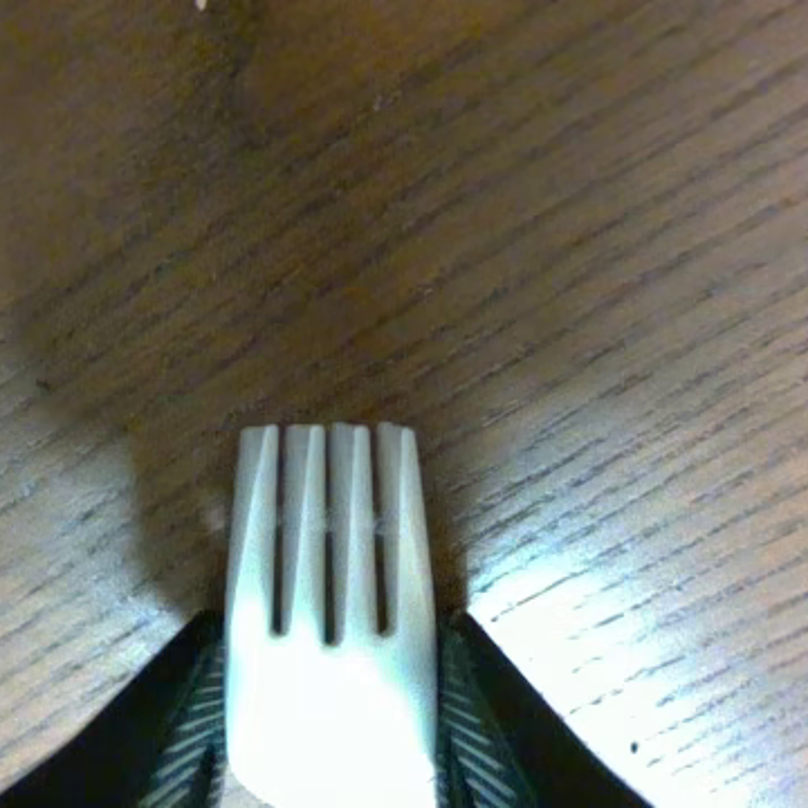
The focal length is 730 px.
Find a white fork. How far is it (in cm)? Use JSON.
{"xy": [328, 672], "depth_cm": 8.4}
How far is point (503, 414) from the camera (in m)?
0.08
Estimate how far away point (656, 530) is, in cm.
8.8
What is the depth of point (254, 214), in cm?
7.5
